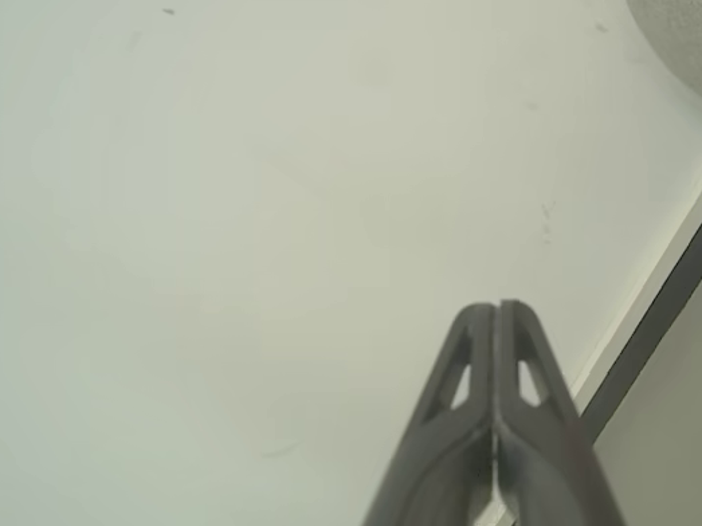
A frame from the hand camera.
Input: need distance the surface at (499,251) to the surface at (19,129)
(in millimeters)
Output: 404
Input: Which has the lower depth value, the surface at (187,199) or the surface at (290,430)?
Output: surface at (187,199)
Input: please estimate depth for the surface at (636,163)
(in millimeters)
Output: 607
Input: Estimate depth: the surface at (665,350). (in millimeters)
Output: 668
Input: In this picture, how far from the camera is the surface at (499,251)? (in millimeters)
Output: 637
Input: What distance separates the surface at (19,129) from the camera? (in millimeters)
Output: 585
Input: Measure the surface at (665,350) to the surface at (636,163), straight line. (in millimeters)
Output: 215
